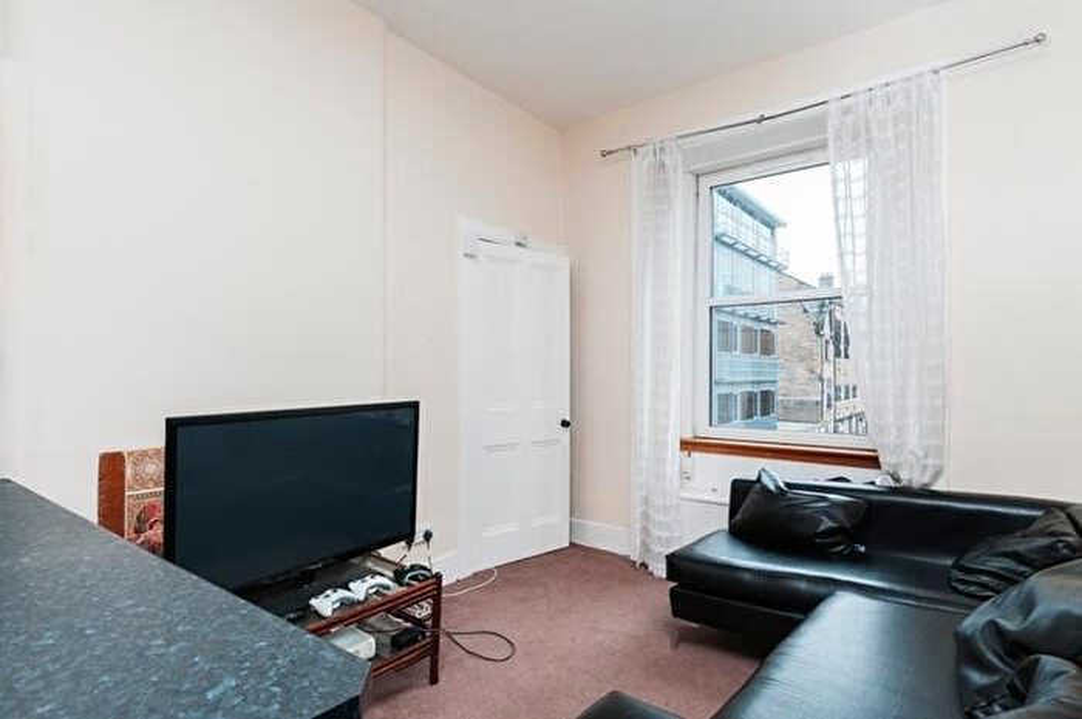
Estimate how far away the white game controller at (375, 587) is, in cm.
203.2
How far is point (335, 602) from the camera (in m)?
1.77
